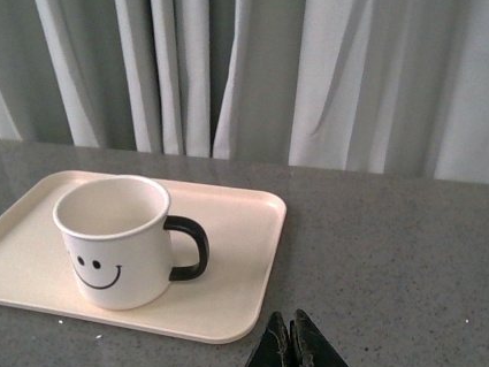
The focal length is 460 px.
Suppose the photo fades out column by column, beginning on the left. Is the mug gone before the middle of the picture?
Yes
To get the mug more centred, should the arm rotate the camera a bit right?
No
